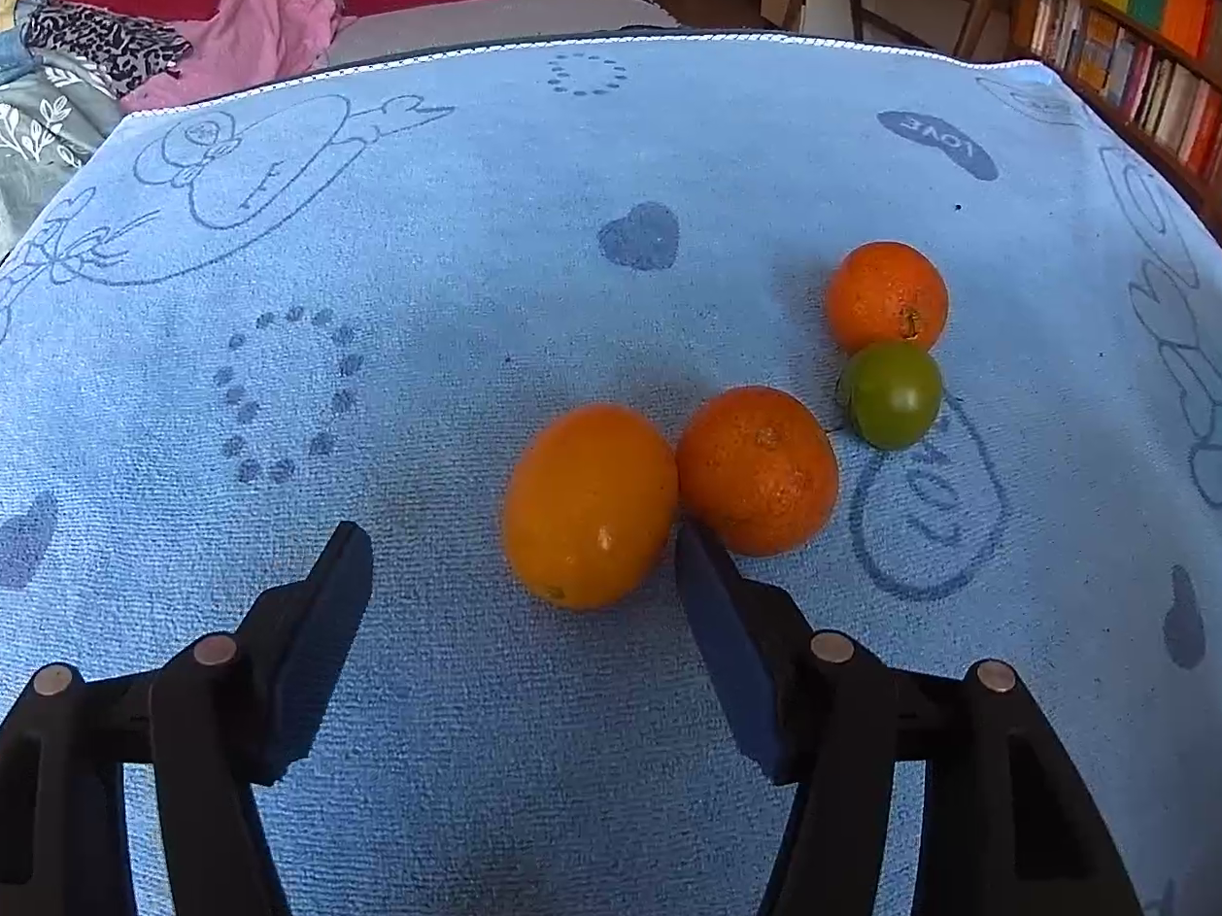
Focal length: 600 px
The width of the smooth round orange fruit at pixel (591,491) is three centimetres.
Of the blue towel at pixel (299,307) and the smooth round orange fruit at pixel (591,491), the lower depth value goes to the smooth round orange fruit.
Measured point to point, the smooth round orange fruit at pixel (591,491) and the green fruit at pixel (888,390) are nine centimetres apart.
